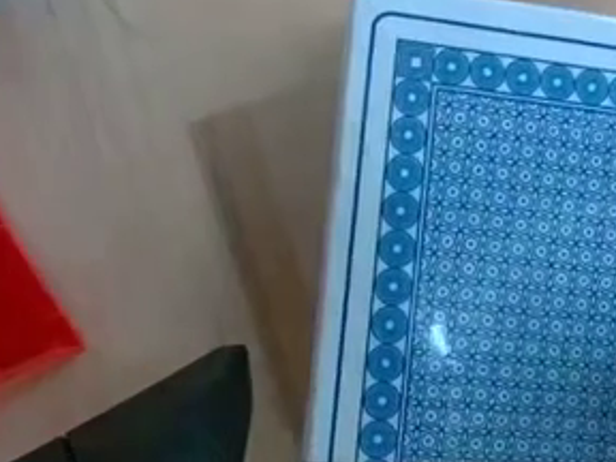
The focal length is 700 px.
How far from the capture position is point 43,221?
12.0cm

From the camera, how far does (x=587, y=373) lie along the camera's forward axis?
0.322ft

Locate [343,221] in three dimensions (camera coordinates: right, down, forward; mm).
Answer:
(5, -1, 100)

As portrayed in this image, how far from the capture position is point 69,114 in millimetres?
121

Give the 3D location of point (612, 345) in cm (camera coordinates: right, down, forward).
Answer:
(4.5, 1.7, 9.8)

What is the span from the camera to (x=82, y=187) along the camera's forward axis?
12.0 cm

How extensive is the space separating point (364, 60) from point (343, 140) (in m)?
0.012

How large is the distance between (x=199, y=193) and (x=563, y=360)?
6.4cm

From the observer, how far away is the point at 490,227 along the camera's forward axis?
3.93 inches

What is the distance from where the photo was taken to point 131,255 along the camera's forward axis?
0.120 meters

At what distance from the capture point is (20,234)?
120mm

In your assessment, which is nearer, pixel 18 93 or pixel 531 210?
pixel 531 210

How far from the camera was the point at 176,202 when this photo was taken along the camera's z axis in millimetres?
120

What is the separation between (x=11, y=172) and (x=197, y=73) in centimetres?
3.4

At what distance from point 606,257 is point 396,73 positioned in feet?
0.135

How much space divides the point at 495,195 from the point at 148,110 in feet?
0.193

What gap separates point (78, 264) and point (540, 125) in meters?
0.077

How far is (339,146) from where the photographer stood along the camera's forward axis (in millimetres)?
101

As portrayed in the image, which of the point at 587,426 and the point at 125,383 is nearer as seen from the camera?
the point at 587,426

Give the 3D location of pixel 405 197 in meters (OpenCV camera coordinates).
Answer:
(0.014, -0.005, 0.100)
